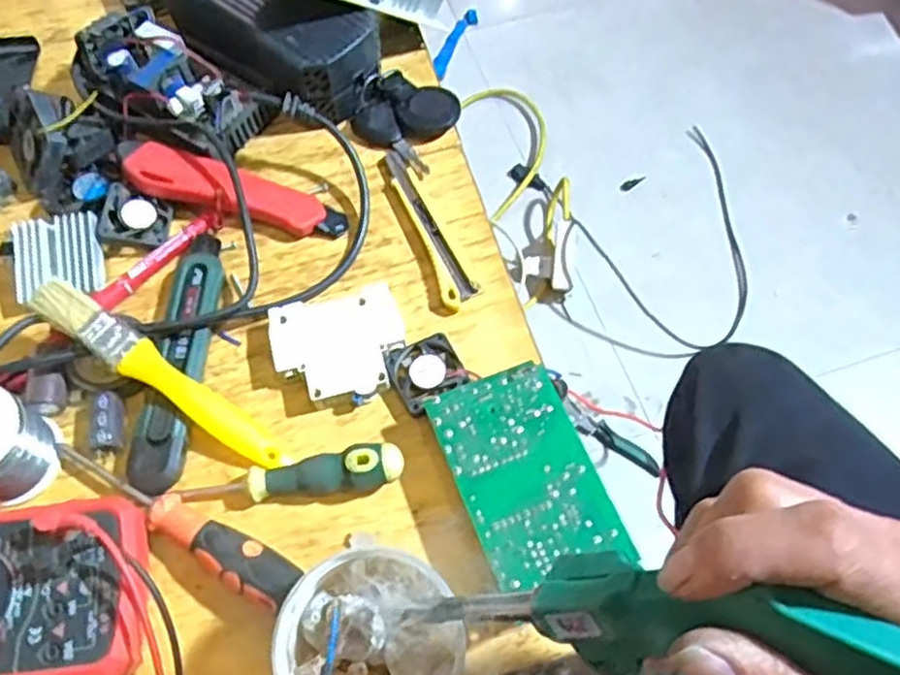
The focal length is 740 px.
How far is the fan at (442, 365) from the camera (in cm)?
43.6
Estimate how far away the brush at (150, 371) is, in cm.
41.4
